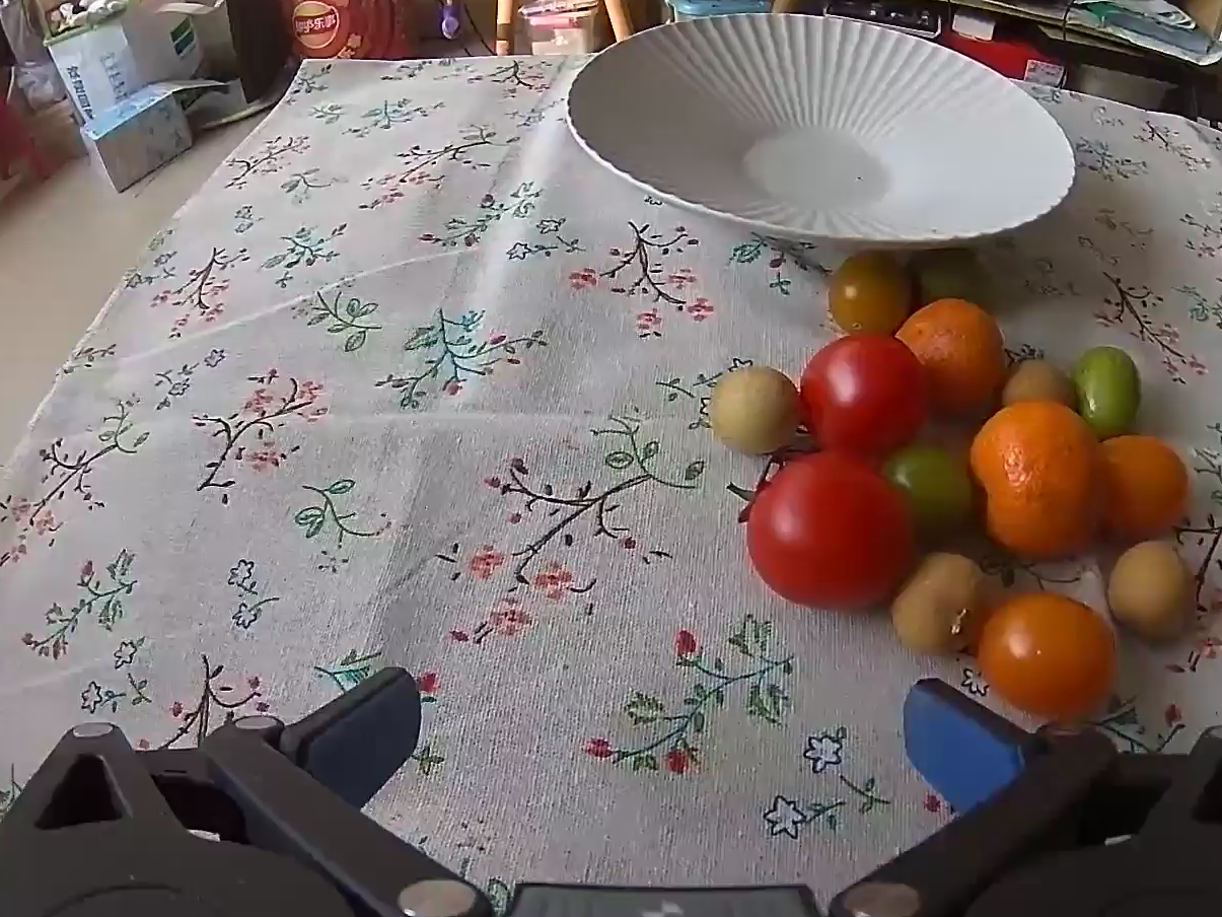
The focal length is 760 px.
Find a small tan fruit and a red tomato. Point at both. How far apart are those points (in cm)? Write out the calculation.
Small tan fruit: at (1149, 583), depth ≈ 16.8 cm
Red tomato: at (828, 528), depth ≈ 17.0 cm
Gap in the image plane ≈ 9.2 cm
Depth gap = 17.0 - 16.8 = 0.2 cm
Straight-line distance = √(gap in the image plane² + depth gap²) = √(9.2² + 0.2²) = 9.2 cm
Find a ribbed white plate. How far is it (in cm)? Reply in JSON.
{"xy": [794, 126], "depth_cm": 31.7}
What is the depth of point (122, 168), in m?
1.000
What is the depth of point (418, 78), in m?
0.391
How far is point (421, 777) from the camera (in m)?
0.166
